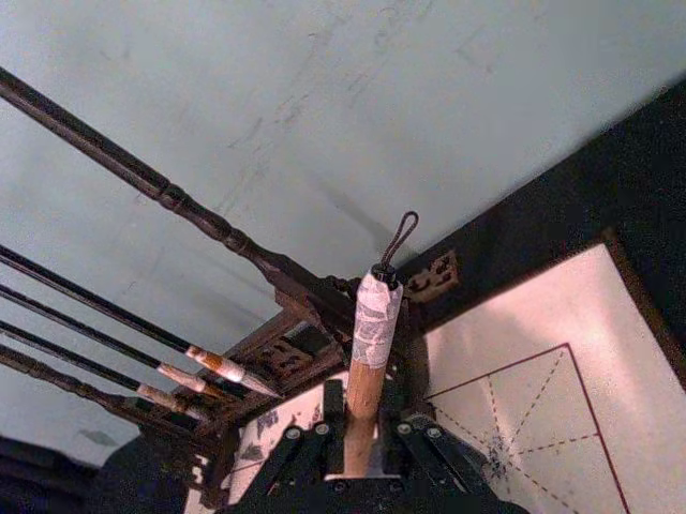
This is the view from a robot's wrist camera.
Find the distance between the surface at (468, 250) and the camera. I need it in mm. 341
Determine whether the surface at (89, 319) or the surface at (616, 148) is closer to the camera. surface at (616, 148)
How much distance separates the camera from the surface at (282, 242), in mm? 405
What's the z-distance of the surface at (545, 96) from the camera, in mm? 289
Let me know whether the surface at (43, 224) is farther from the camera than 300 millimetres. yes
